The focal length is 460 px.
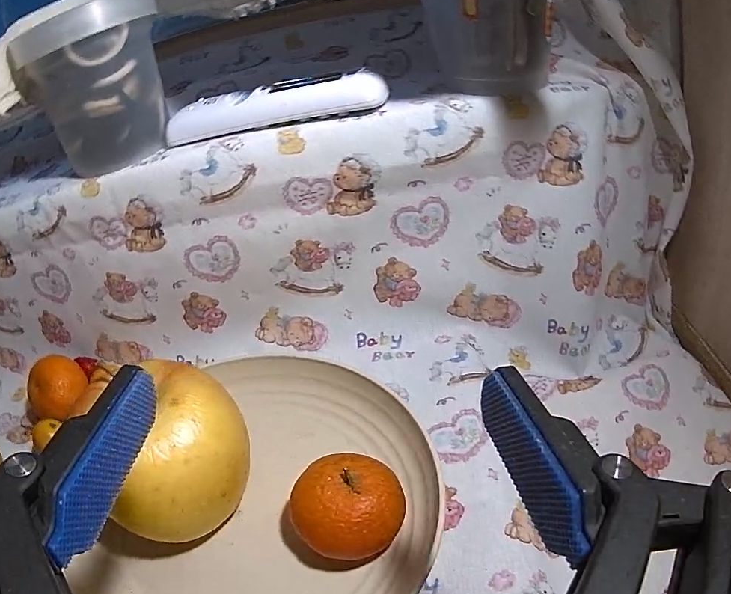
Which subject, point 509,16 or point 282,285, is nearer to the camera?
point 509,16

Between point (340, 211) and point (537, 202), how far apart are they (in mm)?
122

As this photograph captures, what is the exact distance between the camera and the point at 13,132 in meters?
0.339

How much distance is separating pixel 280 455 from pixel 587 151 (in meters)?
0.250

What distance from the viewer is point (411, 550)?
7.02 inches

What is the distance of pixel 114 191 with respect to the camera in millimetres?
245

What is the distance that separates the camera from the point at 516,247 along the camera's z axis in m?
0.279

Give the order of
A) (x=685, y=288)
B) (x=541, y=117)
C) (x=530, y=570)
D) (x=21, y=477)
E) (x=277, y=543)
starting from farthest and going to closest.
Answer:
(x=685, y=288), (x=541, y=117), (x=277, y=543), (x=530, y=570), (x=21, y=477)

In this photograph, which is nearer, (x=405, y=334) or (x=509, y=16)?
(x=509, y=16)

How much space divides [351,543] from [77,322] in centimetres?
25.7

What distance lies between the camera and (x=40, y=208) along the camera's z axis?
0.244 meters

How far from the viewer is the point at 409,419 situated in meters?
0.224

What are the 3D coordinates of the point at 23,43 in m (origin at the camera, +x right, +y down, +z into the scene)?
(-0.198, -0.144, 0.181)

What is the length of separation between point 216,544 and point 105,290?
186 mm

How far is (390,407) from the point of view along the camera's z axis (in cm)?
23.6

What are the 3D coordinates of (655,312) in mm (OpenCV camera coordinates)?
(216, 17, 293)

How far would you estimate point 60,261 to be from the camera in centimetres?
26.7
